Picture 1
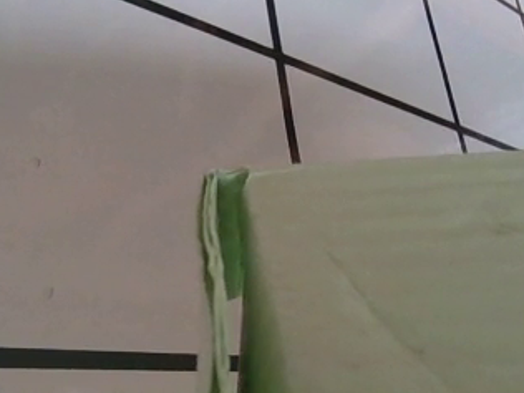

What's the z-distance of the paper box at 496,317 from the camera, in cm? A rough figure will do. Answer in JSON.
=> {"value_cm": 7}
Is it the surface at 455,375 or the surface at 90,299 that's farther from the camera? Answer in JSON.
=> {"value": "surface at 90,299"}
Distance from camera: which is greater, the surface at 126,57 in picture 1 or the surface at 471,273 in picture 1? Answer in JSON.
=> {"value": "surface at 126,57 in picture 1"}
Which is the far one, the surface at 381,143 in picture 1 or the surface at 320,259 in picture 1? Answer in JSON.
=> {"value": "surface at 381,143 in picture 1"}
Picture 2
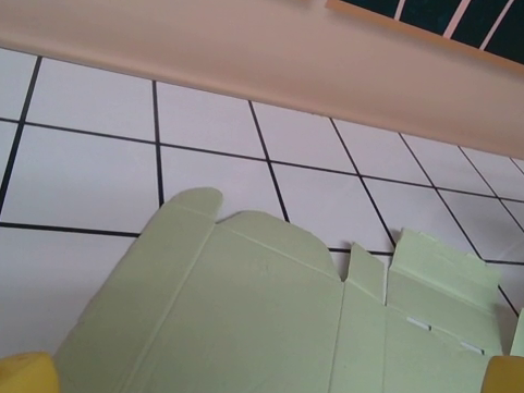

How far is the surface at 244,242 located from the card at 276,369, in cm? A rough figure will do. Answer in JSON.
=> {"value_cm": 10}
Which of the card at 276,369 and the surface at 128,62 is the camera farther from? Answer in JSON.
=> {"value": "surface at 128,62"}
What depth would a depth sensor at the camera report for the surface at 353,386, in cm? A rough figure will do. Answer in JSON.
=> {"value_cm": 26}
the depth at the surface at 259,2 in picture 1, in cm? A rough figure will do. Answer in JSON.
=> {"value_cm": 22}
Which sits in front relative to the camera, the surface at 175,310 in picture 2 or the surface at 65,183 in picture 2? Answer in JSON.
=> {"value": "surface at 175,310 in picture 2"}
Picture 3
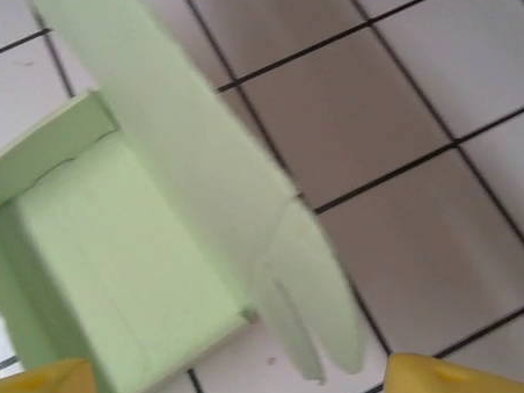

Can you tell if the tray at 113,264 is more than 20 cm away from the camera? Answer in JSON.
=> {"value": true}
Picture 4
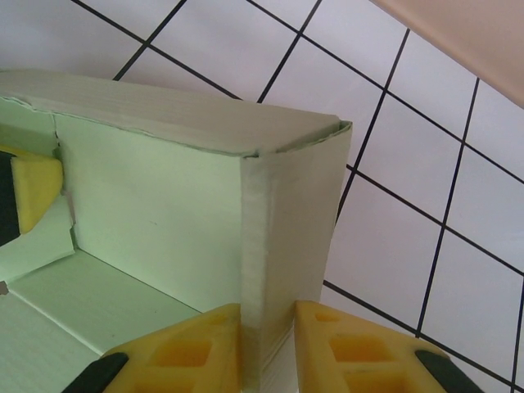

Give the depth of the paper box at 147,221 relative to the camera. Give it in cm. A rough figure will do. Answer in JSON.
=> {"value_cm": 15}
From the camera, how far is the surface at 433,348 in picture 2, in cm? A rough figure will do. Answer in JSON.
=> {"value_cm": 30}
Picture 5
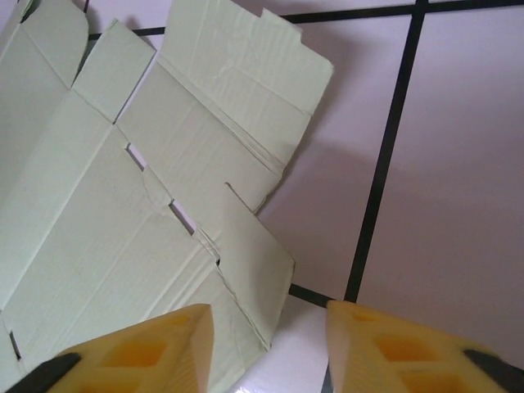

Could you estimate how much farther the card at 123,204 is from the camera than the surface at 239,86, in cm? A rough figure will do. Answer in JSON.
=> {"value_cm": 3}
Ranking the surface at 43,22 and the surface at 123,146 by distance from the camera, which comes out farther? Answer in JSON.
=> {"value": "surface at 43,22"}
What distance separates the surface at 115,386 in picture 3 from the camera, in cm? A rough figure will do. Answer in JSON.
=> {"value_cm": 24}
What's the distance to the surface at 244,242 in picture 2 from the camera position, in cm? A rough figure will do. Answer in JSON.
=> {"value_cm": 31}
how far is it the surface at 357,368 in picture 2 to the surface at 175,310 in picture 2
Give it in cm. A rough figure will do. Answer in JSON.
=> {"value_cm": 12}
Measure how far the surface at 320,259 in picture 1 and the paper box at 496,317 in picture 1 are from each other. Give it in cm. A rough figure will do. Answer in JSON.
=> {"value_cm": 2}
